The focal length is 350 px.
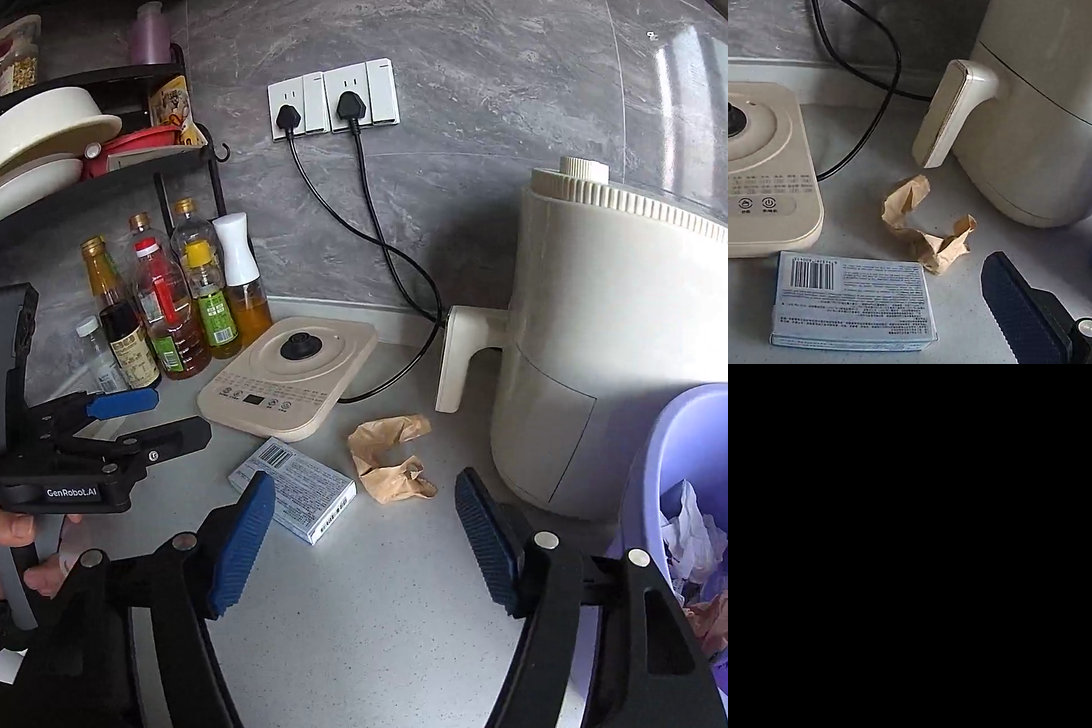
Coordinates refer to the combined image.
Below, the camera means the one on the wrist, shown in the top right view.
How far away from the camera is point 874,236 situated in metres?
0.293

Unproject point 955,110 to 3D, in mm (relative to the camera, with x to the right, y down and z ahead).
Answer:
(42, -63, 307)

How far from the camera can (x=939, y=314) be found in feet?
0.841

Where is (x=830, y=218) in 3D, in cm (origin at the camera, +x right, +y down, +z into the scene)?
(-6.7, 3.2, 29.1)

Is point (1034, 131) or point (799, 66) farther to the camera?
point (799, 66)

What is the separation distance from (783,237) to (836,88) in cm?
23.8

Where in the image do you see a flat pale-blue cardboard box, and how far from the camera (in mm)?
[853,300], 217 mm

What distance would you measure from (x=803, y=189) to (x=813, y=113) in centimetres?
16.0

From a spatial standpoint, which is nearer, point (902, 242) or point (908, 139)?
point (902, 242)

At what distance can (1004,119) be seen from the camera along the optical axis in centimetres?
32.4

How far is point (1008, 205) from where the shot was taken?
345 mm

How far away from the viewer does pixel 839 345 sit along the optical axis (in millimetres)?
201

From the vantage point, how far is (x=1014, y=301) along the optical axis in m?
0.095

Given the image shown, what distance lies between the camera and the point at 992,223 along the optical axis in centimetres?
35.2

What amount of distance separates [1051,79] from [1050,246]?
17.4cm

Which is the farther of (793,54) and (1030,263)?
(793,54)

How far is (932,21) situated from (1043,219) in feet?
0.880

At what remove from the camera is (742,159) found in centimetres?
26.8
